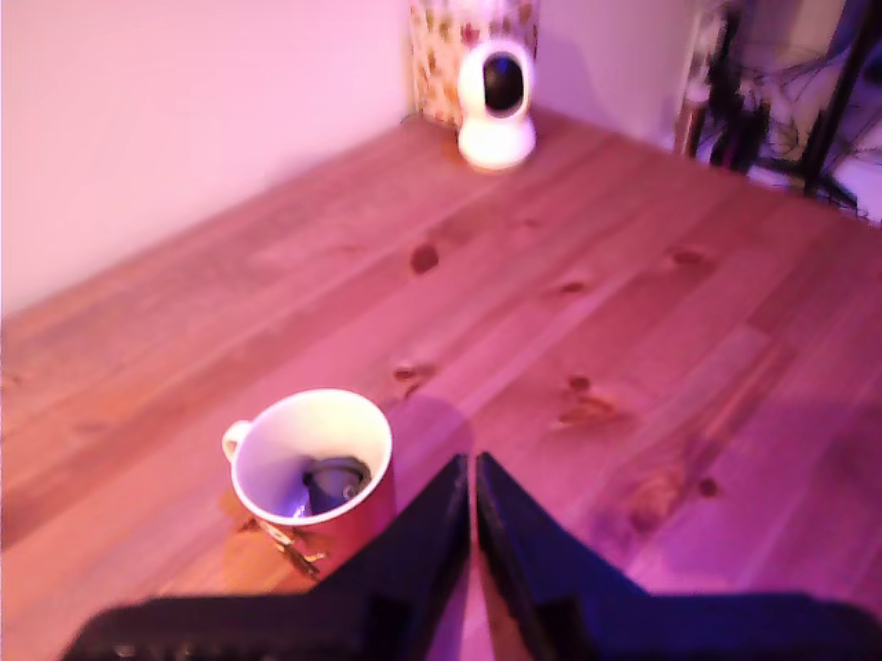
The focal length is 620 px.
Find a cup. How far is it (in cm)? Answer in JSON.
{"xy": [313, 426], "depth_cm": 36.3}
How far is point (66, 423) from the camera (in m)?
0.450
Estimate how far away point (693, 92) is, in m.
1.196
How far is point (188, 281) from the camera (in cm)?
56.1
